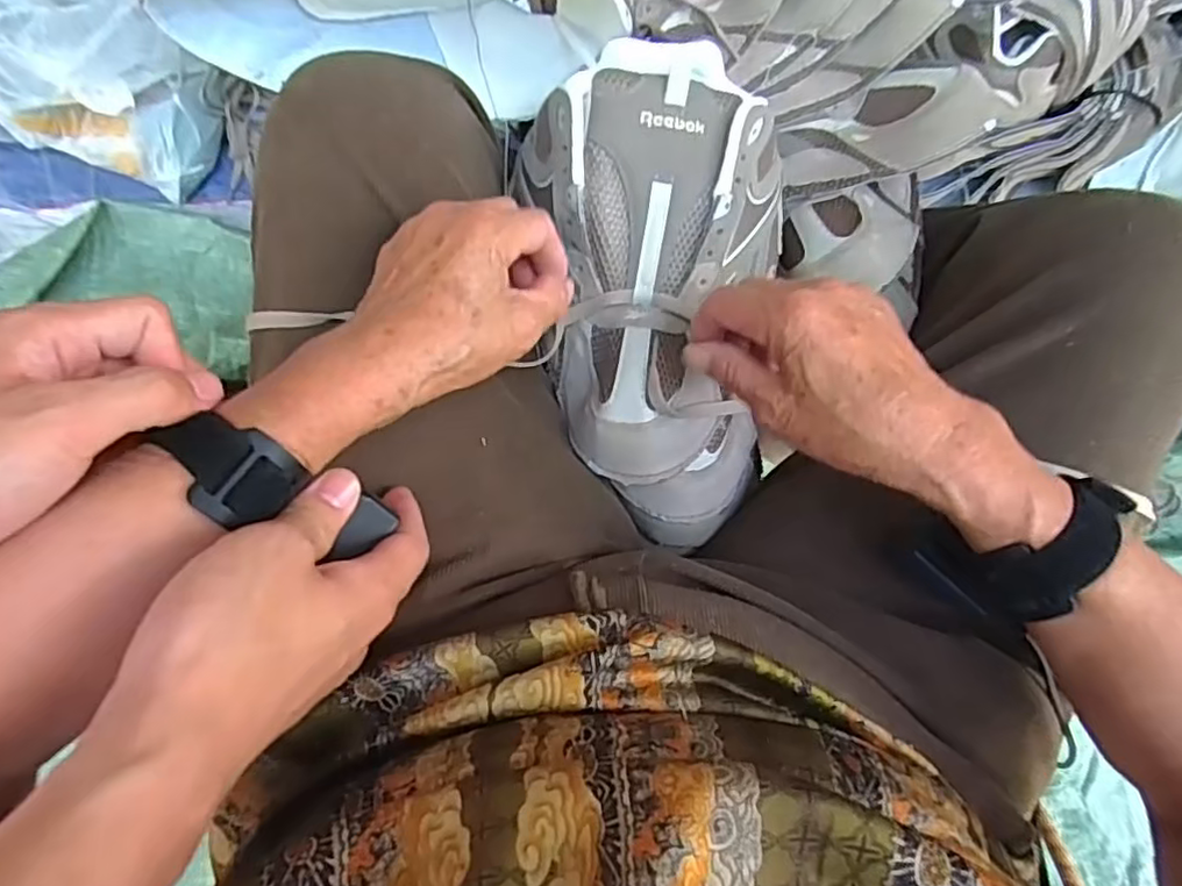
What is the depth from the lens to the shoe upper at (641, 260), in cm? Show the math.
Edge pixels: (664, 42), (664, 547)
Actual size across the view: about 28.3 cm
Apparent size = 547 - 42 = 505 px
Focal length: about 720 px
Distance from the camera = focal length * actual size / apparent size = 720 * 28.3 / 505 = 40.3 cm
